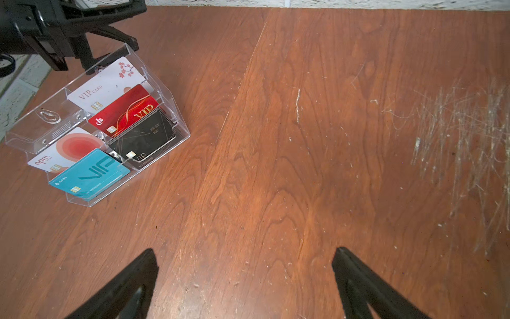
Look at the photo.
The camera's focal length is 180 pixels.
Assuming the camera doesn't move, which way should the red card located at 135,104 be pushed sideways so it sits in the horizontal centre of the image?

Right

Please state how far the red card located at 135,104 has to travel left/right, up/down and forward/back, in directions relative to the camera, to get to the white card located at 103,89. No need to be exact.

3 centimeters to the left; 2 centimeters up; 1 centimeter back

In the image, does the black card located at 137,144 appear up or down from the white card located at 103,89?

Down

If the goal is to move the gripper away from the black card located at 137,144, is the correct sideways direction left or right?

Right

